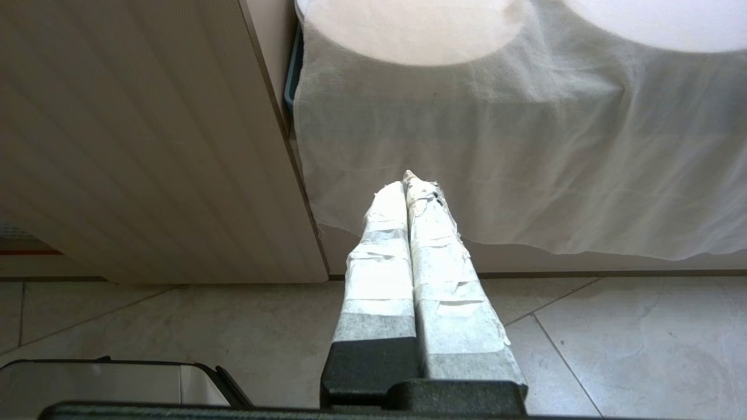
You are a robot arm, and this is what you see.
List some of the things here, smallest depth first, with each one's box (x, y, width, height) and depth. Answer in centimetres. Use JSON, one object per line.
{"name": "white sheer cloth", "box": [294, 0, 453, 260], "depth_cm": 36.3}
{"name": "beige cabinet door", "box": [0, 0, 327, 283], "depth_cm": 36.5}
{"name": "blue plastic tray", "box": [284, 25, 19, 90], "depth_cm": 36.9}

